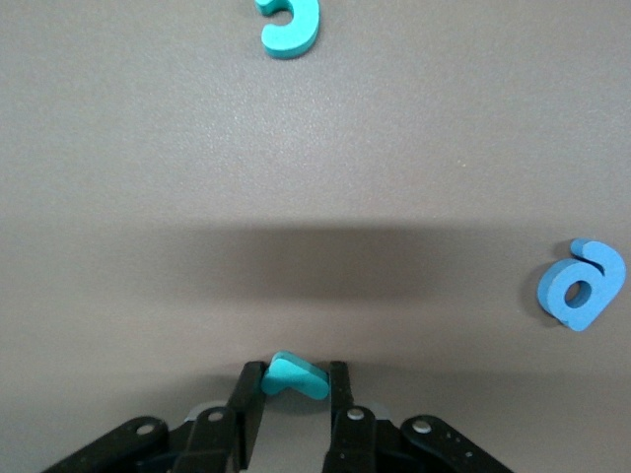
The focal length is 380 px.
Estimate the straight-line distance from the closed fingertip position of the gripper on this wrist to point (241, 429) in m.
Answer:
0.04

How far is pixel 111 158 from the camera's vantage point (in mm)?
143

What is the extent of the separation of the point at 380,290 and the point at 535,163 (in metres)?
0.08

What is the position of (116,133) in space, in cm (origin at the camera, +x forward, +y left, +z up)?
(14.1, 7.5, 4.0)

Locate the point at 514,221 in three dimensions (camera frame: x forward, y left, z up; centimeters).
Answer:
(14.7, -7.6, 0.8)

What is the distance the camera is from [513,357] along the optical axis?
0.15m

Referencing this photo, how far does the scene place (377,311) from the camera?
0.500ft

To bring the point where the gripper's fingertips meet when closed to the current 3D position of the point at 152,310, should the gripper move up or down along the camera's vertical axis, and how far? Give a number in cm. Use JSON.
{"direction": "up", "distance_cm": 3.4}

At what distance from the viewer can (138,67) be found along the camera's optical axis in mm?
138

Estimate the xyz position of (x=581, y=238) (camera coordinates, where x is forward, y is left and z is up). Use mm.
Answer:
(147, -102, 1)

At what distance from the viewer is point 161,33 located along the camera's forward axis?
13.6 cm

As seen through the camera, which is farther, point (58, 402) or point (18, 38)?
point (58, 402)

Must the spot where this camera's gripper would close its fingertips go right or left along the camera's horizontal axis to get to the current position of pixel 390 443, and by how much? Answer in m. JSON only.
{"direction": "right", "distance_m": 0.031}

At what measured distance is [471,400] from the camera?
0.520 feet

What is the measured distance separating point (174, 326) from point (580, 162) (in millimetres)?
170

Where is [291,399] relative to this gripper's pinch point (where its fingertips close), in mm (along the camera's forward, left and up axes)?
(-6, 1, -4)

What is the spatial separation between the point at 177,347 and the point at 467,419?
12.4 centimetres

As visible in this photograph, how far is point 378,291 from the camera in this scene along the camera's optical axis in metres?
0.15

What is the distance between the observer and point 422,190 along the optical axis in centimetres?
14.5

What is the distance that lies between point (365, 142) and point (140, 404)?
0.14 meters

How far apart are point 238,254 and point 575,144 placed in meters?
0.14

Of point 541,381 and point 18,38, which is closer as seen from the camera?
point 18,38

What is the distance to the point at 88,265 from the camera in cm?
14.9

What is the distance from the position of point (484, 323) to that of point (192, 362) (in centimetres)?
11.9
